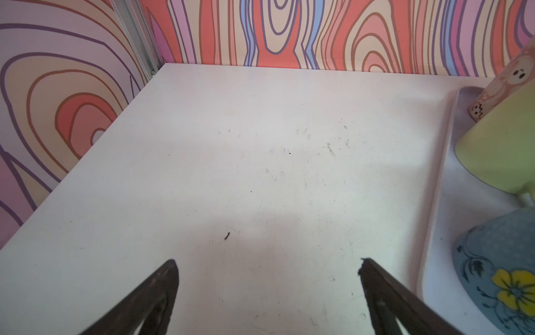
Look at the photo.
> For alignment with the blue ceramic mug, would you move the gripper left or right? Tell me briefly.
Right.
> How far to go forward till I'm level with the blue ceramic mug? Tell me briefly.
Looks like 2.2 centimeters.
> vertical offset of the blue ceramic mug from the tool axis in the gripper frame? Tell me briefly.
Around 3.6 centimeters down, I think.
